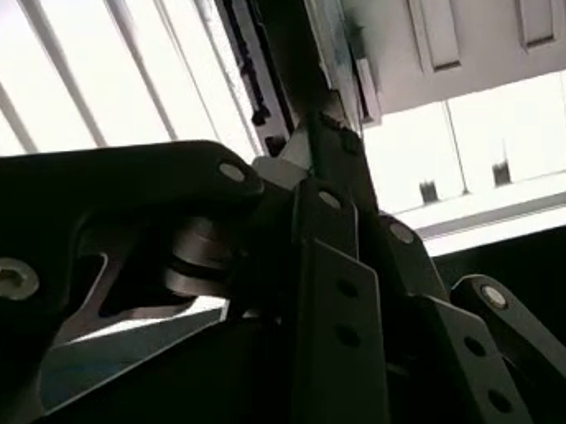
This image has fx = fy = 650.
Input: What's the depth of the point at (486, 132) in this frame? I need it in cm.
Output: 33.9 cm
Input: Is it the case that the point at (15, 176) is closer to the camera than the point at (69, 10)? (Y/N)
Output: Y
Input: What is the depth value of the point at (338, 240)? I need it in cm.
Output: 10.9 cm
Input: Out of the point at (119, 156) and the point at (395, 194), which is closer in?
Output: The point at (119, 156)
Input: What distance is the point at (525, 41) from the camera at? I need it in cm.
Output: 29.6 cm
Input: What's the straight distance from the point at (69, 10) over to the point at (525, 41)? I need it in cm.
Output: 21.5 cm
